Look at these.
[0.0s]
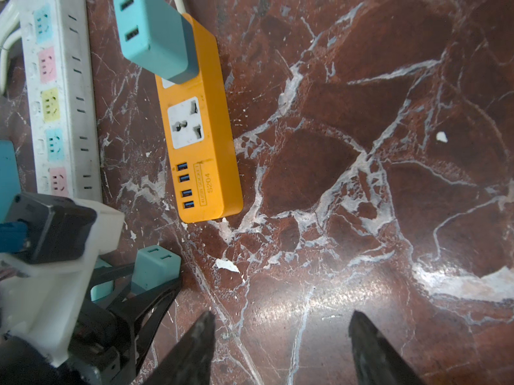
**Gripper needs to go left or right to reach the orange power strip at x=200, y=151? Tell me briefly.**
Left, as far as I can tell.

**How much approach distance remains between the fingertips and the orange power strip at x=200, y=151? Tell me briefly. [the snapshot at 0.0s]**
11.7 centimetres or so.

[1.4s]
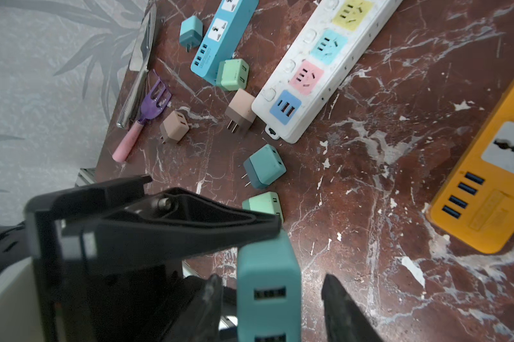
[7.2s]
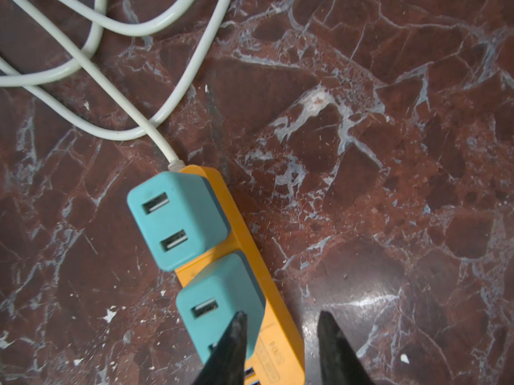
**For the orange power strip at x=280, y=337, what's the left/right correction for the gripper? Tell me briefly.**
Something like 0.2 centimetres right.

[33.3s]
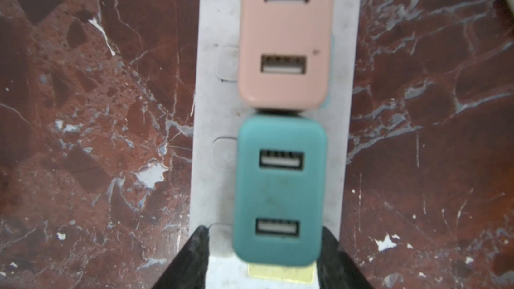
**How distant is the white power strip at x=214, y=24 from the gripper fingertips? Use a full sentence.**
The fingertips are 9.5 centimetres from the white power strip at x=214, y=24.

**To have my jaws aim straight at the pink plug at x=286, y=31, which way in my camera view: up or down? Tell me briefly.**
Nudge it up.

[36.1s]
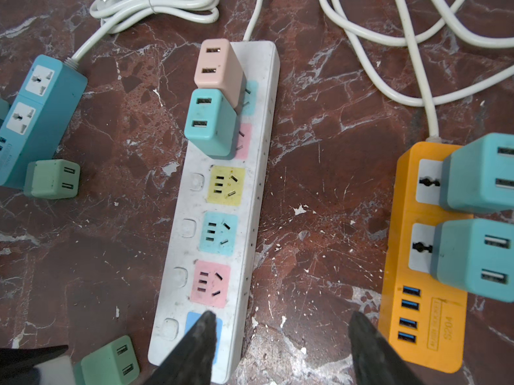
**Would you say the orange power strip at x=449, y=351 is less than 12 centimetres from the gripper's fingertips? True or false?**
false

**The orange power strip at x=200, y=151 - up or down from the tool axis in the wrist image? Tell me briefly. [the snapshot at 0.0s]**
Up, as the camera sees it.

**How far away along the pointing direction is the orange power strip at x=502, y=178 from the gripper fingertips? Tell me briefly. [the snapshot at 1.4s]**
Looks like 8.3 centimetres.

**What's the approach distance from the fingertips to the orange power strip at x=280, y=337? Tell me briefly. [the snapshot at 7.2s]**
Around 3.0 centimetres forward.

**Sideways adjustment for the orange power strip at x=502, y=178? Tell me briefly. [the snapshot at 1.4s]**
18.6 centimetres right, roughly.

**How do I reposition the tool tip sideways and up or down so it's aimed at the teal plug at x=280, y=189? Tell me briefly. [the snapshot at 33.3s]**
Translate 0.7 centimetres right and 4.4 centimetres up.

